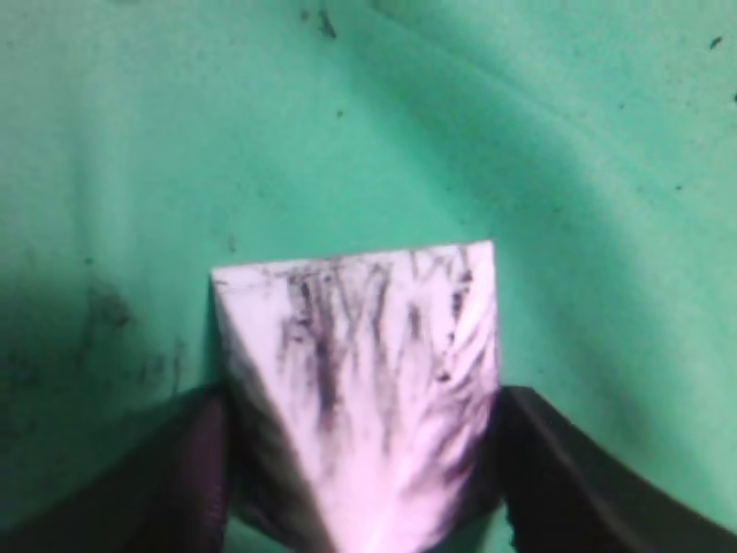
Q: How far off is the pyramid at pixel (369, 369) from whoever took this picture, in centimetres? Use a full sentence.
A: The pyramid at pixel (369, 369) has a depth from the camera of 10.3 centimetres.
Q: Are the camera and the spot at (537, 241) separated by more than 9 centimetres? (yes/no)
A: yes
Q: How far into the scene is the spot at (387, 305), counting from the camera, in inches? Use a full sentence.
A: Along the camera's viewing axis, the spot at (387, 305) is 4.3 inches out.
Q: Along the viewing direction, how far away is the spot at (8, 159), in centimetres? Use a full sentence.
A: In camera coordinates, the spot at (8, 159) has a depth of 11.4 centimetres.
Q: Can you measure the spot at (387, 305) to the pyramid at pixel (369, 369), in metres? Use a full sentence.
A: The real-world distance between the spot at (387, 305) and the pyramid at pixel (369, 369) is approximately 0.013 metres.
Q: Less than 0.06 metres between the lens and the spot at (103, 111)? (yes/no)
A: no
